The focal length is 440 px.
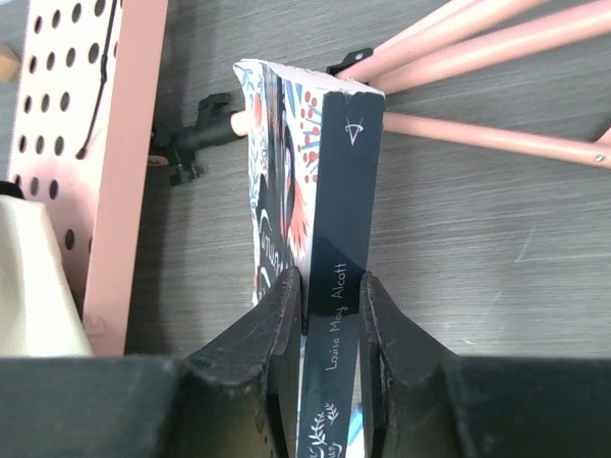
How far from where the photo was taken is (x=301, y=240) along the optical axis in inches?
5.59

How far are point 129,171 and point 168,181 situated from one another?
0.08 m

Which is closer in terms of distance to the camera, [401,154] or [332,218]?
[332,218]

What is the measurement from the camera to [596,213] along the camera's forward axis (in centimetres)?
28.2

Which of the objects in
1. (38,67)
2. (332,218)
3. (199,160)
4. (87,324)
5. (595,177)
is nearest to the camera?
(332,218)

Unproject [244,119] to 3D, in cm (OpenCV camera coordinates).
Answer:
(-4.7, -8.7, 35.4)

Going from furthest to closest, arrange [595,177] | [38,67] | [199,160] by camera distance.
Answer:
1. [38,67]
2. [199,160]
3. [595,177]

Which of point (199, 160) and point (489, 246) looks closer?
point (489, 246)

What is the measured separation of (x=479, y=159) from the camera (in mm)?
314

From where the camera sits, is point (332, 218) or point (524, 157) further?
point (524, 157)

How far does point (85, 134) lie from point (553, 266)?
403mm

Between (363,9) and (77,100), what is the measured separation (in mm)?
273

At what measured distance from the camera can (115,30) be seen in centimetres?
33.6

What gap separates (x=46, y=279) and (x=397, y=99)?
0.963 ft

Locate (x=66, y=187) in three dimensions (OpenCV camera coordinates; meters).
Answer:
(-0.220, -0.038, 0.425)

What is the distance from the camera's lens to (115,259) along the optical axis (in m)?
0.34

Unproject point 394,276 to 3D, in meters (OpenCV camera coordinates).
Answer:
(0.070, 0.037, 0.337)

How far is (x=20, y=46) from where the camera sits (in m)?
0.52

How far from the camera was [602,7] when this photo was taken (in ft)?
0.77

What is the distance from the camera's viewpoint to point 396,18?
0.34 metres

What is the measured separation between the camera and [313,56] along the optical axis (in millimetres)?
372

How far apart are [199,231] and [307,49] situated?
0.19m

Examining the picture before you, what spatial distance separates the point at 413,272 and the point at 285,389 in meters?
0.26
